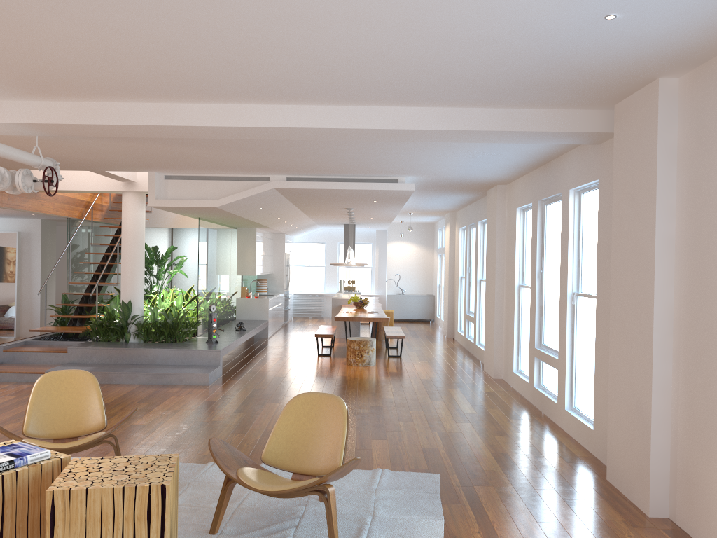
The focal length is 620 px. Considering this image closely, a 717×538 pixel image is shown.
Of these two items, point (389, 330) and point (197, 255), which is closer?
point (389, 330)

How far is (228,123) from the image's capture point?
15.7 ft

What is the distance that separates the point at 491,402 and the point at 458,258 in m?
5.99

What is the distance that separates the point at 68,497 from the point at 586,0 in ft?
10.8

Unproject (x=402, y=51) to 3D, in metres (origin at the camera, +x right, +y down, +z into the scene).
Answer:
(0.25, -1.24, 3.53)

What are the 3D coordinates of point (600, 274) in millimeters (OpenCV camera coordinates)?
(2017, 44, 5176)

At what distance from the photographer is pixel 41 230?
1235 centimetres

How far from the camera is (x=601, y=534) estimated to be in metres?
3.70

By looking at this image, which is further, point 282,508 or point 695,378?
point 282,508

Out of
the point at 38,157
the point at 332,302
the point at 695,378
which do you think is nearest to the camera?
the point at 695,378

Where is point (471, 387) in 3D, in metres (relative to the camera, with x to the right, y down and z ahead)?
(1.47, 1.53, 8.08)

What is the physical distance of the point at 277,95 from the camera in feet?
14.8

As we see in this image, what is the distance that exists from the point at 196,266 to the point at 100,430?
9.11 m

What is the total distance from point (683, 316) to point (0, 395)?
7.03 metres

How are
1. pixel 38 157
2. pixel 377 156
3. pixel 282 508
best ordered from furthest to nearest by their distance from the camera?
pixel 377 156
pixel 38 157
pixel 282 508

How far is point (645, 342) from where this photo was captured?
13.3ft

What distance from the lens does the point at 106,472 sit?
312cm

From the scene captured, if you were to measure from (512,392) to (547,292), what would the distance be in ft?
5.13

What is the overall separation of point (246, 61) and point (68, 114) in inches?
74.0

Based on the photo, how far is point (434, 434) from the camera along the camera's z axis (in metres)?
5.80

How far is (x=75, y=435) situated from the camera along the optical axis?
454 centimetres

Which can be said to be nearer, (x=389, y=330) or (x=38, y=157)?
(x=38, y=157)

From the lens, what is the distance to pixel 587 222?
581 centimetres
